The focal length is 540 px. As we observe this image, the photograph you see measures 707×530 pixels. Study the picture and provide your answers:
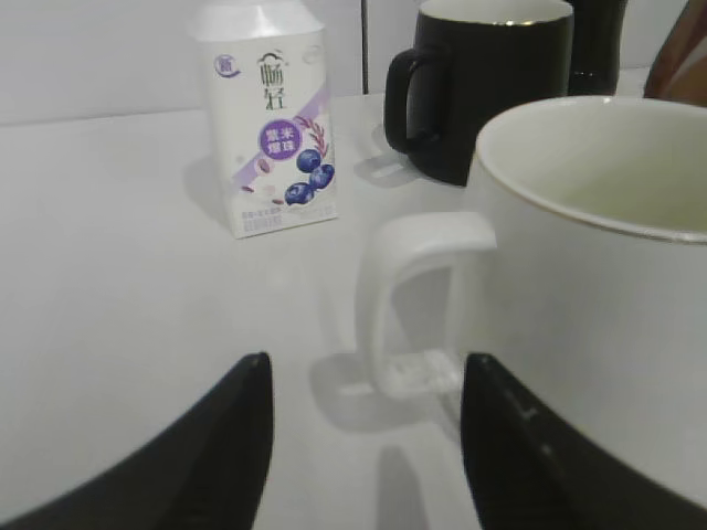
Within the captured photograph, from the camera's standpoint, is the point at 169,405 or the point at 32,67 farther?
the point at 32,67

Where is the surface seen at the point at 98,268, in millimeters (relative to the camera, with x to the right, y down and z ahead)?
(-113, 10, 243)

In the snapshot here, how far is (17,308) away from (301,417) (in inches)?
5.23

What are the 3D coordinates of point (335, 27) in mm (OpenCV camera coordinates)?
(-14, -166, 412)

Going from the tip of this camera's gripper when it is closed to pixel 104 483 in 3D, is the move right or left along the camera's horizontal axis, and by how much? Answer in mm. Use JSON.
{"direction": "left", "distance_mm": 35}

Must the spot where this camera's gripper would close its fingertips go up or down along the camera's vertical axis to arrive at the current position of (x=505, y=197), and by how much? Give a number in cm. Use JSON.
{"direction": "up", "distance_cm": 4.3}

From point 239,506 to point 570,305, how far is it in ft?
0.246

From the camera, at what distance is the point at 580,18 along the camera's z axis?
0.340 metres

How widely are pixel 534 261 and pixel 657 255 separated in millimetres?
25

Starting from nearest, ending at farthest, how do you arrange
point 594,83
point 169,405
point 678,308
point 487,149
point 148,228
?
point 678,308, point 487,149, point 169,405, point 148,228, point 594,83

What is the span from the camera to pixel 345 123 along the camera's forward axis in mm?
386

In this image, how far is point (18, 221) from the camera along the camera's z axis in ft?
0.922

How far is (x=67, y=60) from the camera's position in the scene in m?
0.387

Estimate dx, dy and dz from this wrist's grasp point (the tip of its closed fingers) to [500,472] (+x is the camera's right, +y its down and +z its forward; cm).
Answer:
(2.2, 0.6, -2.9)

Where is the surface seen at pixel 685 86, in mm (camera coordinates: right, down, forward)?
(129, -62, 212)

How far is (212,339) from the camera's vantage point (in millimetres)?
202

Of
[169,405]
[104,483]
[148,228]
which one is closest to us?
[104,483]

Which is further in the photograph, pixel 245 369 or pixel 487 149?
pixel 487 149

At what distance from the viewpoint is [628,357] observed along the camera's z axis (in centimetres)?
10.7

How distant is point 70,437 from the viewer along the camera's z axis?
168mm

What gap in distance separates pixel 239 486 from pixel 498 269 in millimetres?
74

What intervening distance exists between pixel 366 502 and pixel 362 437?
0.021 m

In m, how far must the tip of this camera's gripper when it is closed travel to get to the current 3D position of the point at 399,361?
0.037

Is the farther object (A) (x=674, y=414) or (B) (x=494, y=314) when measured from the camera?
(B) (x=494, y=314)

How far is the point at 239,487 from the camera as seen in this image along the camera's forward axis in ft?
0.305

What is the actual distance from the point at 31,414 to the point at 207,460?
0.131 meters

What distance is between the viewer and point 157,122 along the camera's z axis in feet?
1.303
